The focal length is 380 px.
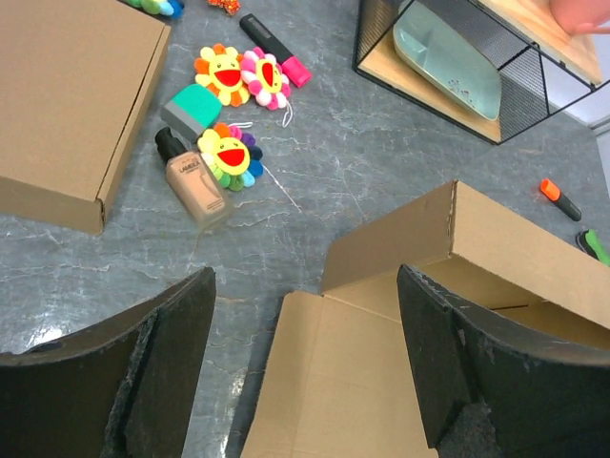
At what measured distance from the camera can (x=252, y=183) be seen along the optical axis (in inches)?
15.39

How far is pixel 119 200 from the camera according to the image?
33.3 cm

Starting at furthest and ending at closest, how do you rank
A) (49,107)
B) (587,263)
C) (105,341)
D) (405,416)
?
(405,416) → (587,263) → (49,107) → (105,341)

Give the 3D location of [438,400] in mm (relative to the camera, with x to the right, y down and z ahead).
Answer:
(36, 47, 103)

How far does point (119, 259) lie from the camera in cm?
31.9

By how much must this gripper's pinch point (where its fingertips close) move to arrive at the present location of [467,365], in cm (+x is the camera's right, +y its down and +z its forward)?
(3.7, 1.2, -6.5)

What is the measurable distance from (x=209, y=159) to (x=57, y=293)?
0.562 ft

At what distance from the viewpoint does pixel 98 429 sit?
0.068 m

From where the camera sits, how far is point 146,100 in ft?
1.064

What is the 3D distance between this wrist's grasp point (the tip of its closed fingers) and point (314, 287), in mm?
252

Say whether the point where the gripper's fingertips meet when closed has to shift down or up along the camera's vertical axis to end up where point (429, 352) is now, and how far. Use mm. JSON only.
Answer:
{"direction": "down", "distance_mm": 18}

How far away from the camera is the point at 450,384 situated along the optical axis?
0.310 feet

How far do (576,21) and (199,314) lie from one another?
58.9 cm

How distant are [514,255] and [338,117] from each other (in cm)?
28.7

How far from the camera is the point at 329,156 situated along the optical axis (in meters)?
0.459

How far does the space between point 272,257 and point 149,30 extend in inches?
9.26

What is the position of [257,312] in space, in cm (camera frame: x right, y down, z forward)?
(-5.1, 8.0, 36.2)

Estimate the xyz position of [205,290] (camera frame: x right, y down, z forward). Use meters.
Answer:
(-0.038, 0.022, 0.135)

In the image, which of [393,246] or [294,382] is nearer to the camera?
[393,246]

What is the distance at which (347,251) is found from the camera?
381mm

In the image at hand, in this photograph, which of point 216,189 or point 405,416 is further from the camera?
point 405,416

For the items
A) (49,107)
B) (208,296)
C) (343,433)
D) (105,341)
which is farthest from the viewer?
(343,433)

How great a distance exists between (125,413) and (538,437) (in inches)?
3.08

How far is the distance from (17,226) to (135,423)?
29.0 cm

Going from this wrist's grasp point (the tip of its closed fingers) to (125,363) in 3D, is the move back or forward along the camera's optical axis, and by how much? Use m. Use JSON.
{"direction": "back", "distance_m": 0.073}

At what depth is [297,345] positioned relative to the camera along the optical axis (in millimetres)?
359
